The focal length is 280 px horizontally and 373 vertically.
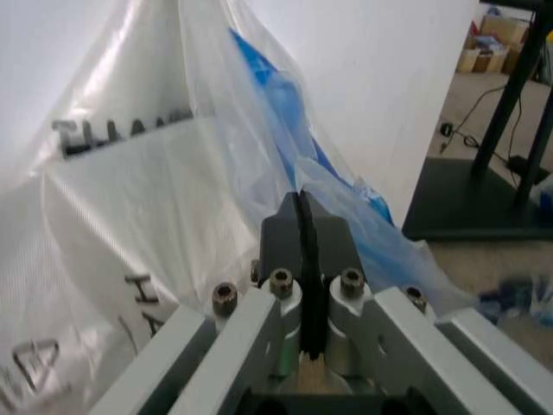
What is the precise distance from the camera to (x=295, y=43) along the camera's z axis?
310mm

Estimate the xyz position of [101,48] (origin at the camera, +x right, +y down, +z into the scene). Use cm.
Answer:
(-13.5, -9.3, 21.7)

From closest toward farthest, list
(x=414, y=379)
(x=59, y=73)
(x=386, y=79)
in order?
1. (x=414, y=379)
2. (x=59, y=73)
3. (x=386, y=79)

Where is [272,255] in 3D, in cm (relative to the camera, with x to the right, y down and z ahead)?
(-0.1, 1.3, 10.2)

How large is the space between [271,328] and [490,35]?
4.04 metres

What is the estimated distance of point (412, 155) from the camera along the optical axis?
1.820ft

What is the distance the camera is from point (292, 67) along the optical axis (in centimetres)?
31.5

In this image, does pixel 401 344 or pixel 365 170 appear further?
pixel 365 170

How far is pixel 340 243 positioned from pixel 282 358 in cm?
3.8

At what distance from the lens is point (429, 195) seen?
1.14 m

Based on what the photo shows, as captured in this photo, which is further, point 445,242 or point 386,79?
point 445,242

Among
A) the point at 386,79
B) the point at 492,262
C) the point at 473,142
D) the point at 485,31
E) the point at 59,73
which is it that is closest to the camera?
the point at 59,73

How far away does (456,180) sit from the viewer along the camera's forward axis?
1243 mm

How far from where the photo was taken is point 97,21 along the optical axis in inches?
8.48

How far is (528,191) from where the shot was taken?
1.10m

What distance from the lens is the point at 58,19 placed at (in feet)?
0.67

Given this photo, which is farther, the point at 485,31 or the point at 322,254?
the point at 485,31

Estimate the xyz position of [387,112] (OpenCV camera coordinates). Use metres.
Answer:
(0.180, -0.115, 0.448)

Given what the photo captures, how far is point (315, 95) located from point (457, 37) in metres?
0.33

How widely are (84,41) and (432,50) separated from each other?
18.92 inches

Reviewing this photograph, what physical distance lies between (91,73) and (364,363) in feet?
0.80

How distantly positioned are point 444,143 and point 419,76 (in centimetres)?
147.6

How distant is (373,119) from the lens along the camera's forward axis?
0.43 m
